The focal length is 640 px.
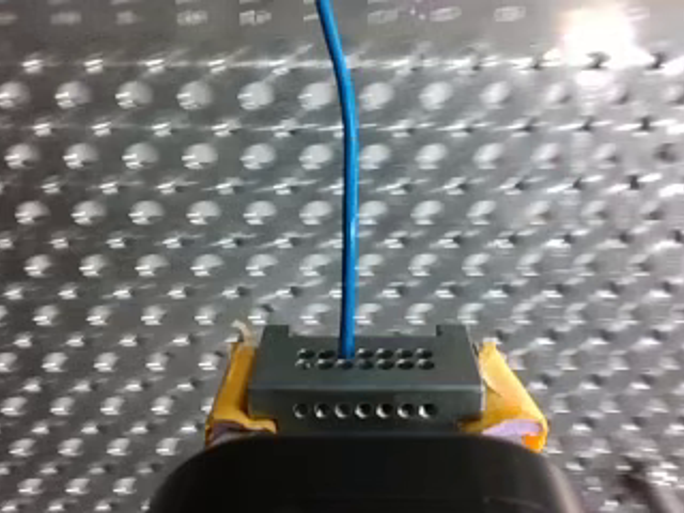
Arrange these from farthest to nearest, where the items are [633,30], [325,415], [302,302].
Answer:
1. [302,302]
2. [633,30]
3. [325,415]

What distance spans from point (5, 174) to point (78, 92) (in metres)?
0.040

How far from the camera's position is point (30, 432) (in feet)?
0.867

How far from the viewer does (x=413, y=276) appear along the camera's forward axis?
238 mm

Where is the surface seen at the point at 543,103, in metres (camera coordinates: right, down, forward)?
(0.067, -0.051, 0.215)

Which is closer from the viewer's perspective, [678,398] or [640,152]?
[640,152]

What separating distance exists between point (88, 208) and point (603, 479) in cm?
23.4

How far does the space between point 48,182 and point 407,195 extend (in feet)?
0.410

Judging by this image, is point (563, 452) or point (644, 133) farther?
point (563, 452)

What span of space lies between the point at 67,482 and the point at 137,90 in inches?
6.61

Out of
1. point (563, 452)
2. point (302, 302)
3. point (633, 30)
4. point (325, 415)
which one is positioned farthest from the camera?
point (563, 452)

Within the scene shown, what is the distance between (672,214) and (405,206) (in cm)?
9.5

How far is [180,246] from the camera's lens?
9.24 inches

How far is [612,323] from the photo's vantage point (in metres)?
0.244

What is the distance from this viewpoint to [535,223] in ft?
0.755

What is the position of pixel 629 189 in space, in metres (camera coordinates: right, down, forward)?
(0.101, -0.024, 0.225)

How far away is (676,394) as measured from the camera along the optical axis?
25.6 cm

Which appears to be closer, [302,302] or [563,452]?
[302,302]

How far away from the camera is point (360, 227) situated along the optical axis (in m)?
0.231

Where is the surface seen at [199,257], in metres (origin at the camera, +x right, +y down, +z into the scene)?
(-0.052, 0.000, 0.236)

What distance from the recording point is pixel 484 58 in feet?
0.689

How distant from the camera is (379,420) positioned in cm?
11.0

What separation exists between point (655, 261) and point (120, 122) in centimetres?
19.5
